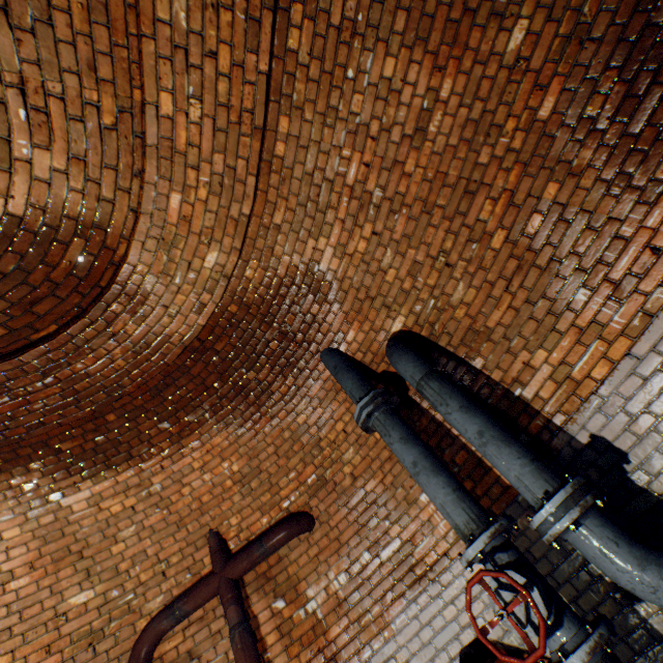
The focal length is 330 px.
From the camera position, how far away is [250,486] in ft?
12.5

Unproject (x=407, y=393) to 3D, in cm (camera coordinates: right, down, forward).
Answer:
(79, 64, 346)

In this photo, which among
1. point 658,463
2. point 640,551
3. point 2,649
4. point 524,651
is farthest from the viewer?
point 2,649

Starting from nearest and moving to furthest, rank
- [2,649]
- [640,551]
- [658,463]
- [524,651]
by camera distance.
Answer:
[640,551], [658,463], [524,651], [2,649]

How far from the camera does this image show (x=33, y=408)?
2.86 meters

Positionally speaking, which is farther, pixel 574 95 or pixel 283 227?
pixel 283 227

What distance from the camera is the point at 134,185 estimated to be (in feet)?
8.04

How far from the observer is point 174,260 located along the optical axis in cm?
278

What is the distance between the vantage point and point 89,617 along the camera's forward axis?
10.5 ft

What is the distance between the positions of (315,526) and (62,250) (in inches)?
137

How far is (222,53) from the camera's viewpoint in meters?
2.21

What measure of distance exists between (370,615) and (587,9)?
4.97 meters

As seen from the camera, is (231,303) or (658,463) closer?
(658,463)

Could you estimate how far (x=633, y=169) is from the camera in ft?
7.02

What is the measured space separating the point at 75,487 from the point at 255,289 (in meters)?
2.71

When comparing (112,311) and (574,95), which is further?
(112,311)

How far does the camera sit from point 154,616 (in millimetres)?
3262

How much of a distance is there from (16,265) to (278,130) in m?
2.13

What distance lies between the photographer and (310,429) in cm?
382

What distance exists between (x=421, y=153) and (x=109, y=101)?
2.28 meters

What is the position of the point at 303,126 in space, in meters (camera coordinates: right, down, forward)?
(-0.24, -1.69, 2.74)

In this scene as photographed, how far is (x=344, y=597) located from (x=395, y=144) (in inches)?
167

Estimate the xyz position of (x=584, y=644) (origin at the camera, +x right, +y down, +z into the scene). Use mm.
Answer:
(1282, 1586, 1678)
